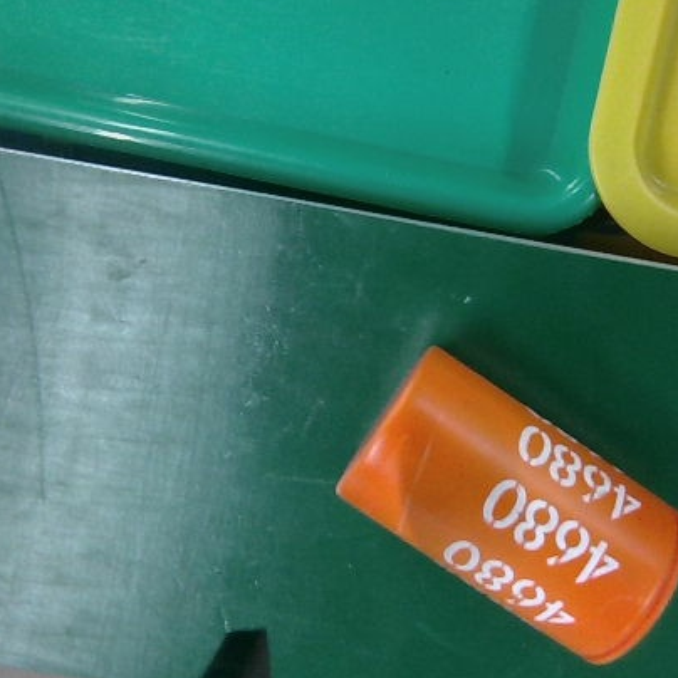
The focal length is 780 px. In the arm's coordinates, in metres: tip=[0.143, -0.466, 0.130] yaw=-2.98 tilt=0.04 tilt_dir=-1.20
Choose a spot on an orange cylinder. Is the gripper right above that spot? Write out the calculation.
Orange cylinder: at (467, 474)
Where the gripper would land: (492, 585)
Offset right in the image ≈ -0.006 m
Offset up in the image ≈ 0.028 m
Image right, in the arm's axes = (cos(yaw), sin(yaw)) = (cos(-2.98), sin(-2.98)) = (-0.987, -0.161)
Image up, in the arm's axes = (-sin(yaw), cos(yaw)) = (0.161, -0.987)
Move = offset right × image right + offset up × image up = -0.006 × (-0.987, -0.161) + 0.028 × (0.161, -0.987) = (0.010, -0.027) m
Target = tip + move = (0.143, -0.466) + (0.010, -0.027) = (0.153, -0.493) m
Distance to move = √(0.010² + (-0.027)²) = 0.029 m
Lined up (within 0.02 m)? 0.029 ≥ 0.02, so no
